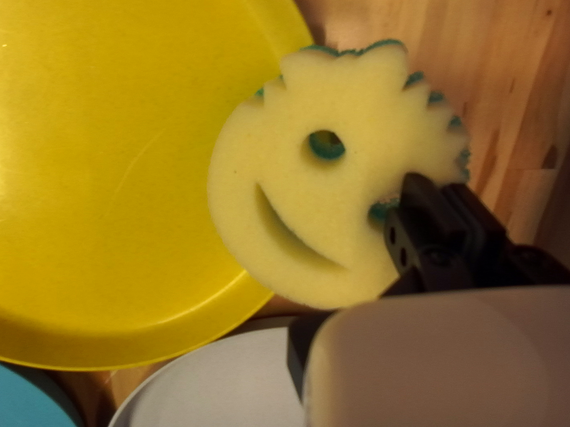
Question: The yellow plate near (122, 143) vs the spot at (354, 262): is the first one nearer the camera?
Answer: Nope.

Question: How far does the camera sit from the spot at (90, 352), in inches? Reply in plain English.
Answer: Seen from the camera, the spot at (90, 352) lies at a depth of 10 in.

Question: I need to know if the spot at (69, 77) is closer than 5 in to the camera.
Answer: Nope.

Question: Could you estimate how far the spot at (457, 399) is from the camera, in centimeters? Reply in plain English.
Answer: The spot at (457, 399) sits 6 cm from the camera.

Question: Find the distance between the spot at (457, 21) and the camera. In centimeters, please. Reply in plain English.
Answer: The range from the camera to the spot at (457, 21) is 22 cm.

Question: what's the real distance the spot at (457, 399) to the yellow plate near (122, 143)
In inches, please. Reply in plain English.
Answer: The Euclidean distance from the spot at (457, 399) to the yellow plate near (122, 143) measures 8 in.

